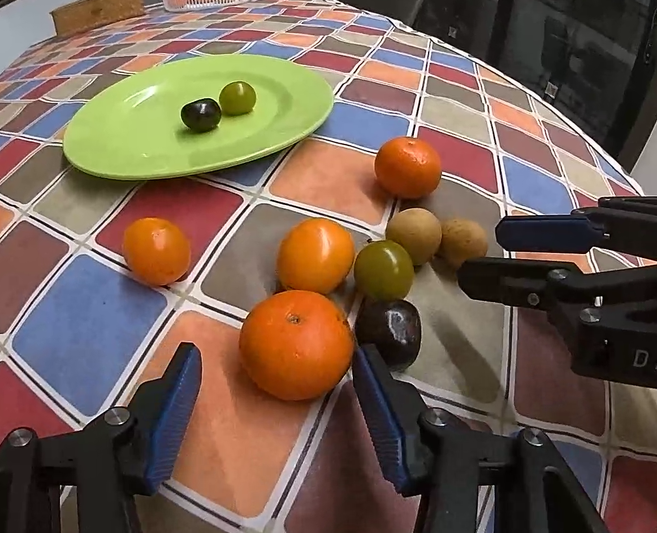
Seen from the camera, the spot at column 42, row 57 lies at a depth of 18 inches.
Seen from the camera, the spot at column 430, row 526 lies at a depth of 2 inches.
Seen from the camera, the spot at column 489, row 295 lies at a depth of 5 inches.
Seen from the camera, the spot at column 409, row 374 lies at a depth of 5 inches.
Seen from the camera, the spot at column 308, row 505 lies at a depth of 4 inches.
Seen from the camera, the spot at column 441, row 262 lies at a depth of 7 inches.
